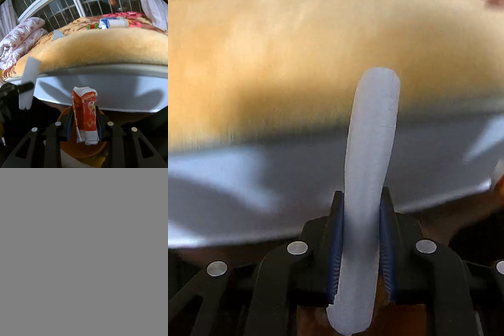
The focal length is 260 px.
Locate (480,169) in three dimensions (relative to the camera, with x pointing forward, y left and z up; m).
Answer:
(0.475, -0.291, -0.010)

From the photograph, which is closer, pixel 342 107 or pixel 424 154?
pixel 342 107

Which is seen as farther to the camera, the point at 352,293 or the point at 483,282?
the point at 352,293

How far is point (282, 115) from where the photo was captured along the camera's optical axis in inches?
6.81

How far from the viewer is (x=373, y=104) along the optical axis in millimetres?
98

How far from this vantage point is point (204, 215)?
37.1cm

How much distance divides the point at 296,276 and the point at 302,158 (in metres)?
0.216

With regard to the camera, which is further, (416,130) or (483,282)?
(416,130)

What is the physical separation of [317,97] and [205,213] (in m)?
0.300

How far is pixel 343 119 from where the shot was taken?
0.190 metres

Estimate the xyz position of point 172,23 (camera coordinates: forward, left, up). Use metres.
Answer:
(0.172, 0.149, 0.119)

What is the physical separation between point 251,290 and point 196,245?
1.697 feet

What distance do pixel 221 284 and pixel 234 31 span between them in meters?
0.170

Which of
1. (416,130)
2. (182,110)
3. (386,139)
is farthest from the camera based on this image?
(416,130)

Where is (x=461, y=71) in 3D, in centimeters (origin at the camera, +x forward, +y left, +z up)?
(18.5, -10.1, 7.7)

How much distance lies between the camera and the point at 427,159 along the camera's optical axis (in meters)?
0.364

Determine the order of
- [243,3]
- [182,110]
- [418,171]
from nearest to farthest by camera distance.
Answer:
[182,110]
[243,3]
[418,171]

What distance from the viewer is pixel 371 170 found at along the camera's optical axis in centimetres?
9.9

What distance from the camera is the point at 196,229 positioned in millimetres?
420

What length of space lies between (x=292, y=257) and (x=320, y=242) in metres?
0.012

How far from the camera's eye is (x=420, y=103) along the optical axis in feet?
0.641

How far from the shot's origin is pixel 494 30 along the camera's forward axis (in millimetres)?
207
